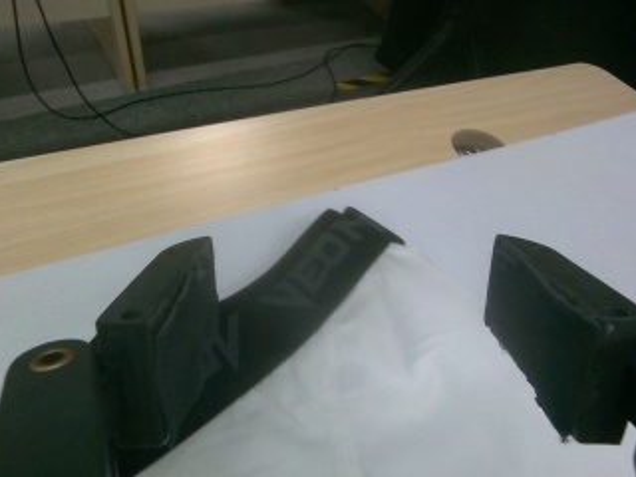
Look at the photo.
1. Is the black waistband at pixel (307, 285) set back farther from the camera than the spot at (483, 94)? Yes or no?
No
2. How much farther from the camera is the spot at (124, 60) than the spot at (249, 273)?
1011 mm
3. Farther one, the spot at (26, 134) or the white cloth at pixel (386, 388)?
The spot at (26, 134)
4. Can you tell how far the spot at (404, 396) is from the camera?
186 mm
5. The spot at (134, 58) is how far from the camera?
1234 mm
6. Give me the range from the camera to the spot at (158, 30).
1523 mm
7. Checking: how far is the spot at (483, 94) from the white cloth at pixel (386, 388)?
316 mm
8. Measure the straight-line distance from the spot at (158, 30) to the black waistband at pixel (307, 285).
1634 mm
